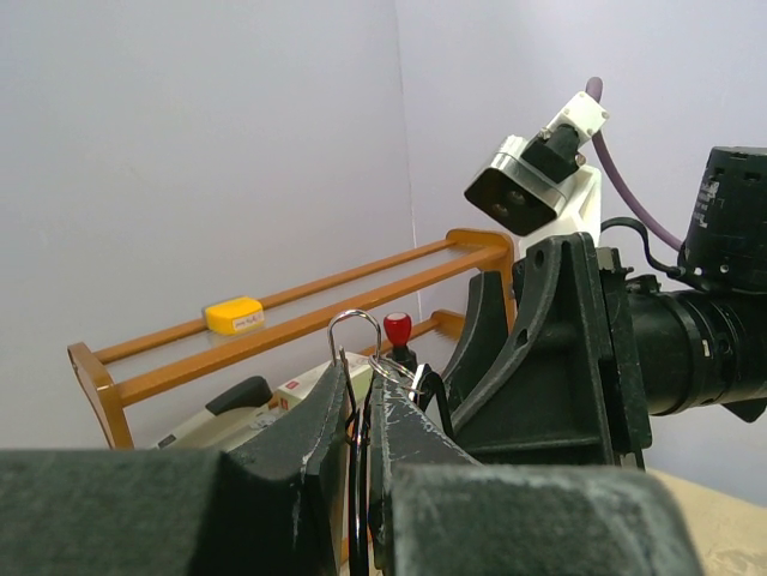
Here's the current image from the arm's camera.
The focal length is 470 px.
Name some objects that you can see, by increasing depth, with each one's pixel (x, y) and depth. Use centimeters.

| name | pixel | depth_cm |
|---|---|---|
| yellow box | [239, 315] | 40.6 |
| wooden rack | [467, 249] | 63.6 |

